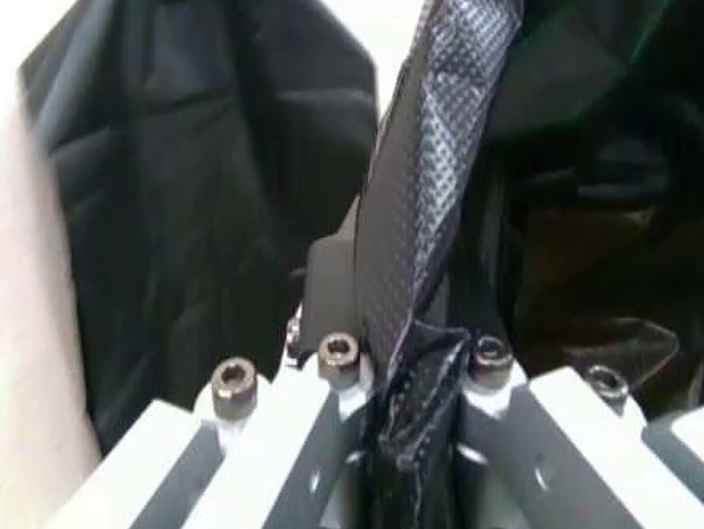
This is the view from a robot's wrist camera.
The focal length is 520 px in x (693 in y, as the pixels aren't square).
What's the spatial distance between point (201, 144) and point (260, 80)?
(A) 6.9 inches
(B) 4.1 inches
(C) 2.4 inches
(D) 11.9 inches
(C)
How far does point (169, 212) lie from the point of view of this shot?
(A) 31.3 inches
(B) 135.8 inches
(C) 15.0 inches
(D) 65.2 inches
(C)
Give the depth of point (260, 80) relative to the camera.
(A) 15.8 inches
(B) 26.6 inches
(C) 44.6 inches
(A)
depth check: point (201, 144) beyond point (125, 115)?
(A) No
(B) Yes
(B)
Where along the depth axis is point (158, 246), counting from the camera?
(A) 14.8 inches
(B) 8.5 inches
(A)
Camera-to-point (219, 113) range?
(A) 15.9 inches
(B) 7.8 inches
(C) 66.4 inches
(D) 32.5 inches
(A)
Give me the depth of point (142, 212).
(A) 6.8 inches
(B) 14.0 inches
(C) 28.7 inches
(B)
What distance is there between point (142, 212) and point (169, 212)?
(A) 0.4 inches
(B) 1.8 inches
(C) 0.7 inches
(D) 1.1 inches
(D)
